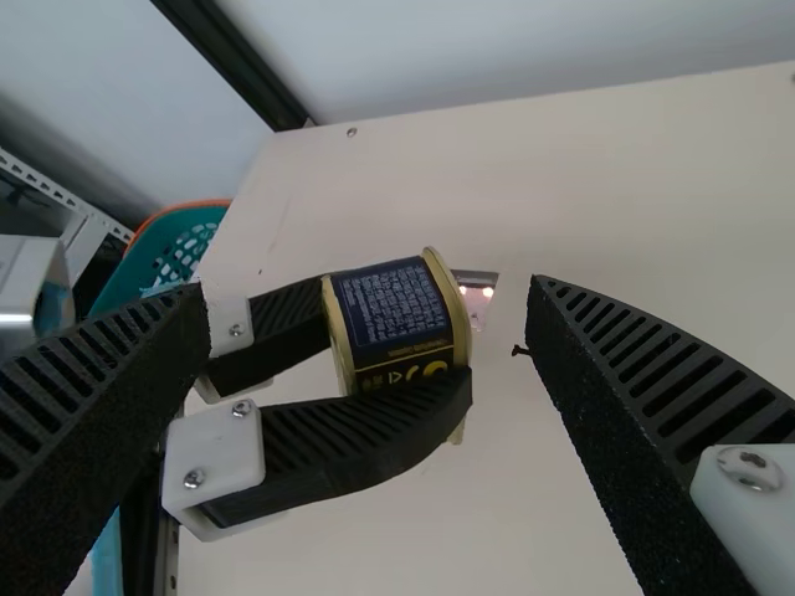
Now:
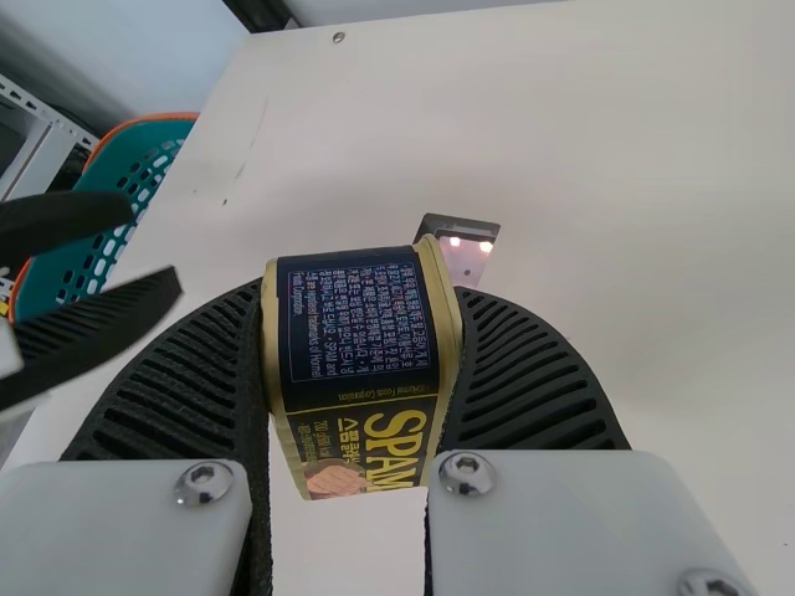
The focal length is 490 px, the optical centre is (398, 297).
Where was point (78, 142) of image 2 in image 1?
[110, 232]
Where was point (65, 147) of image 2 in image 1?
[98, 237]
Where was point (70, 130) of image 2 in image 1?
[103, 222]
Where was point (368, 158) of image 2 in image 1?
[383, 228]
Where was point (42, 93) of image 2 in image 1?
[77, 191]
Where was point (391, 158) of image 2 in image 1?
[403, 227]
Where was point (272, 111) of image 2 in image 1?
[298, 194]
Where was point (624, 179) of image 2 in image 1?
[594, 231]
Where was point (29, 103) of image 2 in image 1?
[69, 200]
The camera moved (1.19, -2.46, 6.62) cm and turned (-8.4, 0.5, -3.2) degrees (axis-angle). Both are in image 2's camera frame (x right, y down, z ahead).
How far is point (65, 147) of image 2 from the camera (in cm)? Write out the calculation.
Match in image 1: (98, 237)
Lens distortion: small
Without the rotation = (98, 237) rotated by (8.4, -0.5, 3.2) degrees = (88, 144)
Parallax in x = 88 - 65 = 23 px
Pixels from centre = 88 - 398 = -310 px
Depth = (focal length × move right - pixels from centre × move ahead) / parallax = (490 × 1.19 - (-310) × 6.62) / 23 = (583.1 - (-2052.2)) / 23 = 2635.3 / 23 = 114.6 cm
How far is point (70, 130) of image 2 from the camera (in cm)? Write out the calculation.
Match in image 1: (103, 222)
Lens distortion: small
Without the rotation = (103, 222) rotated by (8.4, -0.5, 3.2) degrees = (93, 128)
Parallax in x = 93 - 70 = 23 px
Pixels from centre = 93 - 398 = -305 px
Depth = (focal length × move right - pixels from centre × move ahead) / parallax = (490 × 1.19 - (-305) × 6.62) / 23 = (583.1 - (-2019.1)) / 23 = 2602.2 / 23 = 113.1 cm
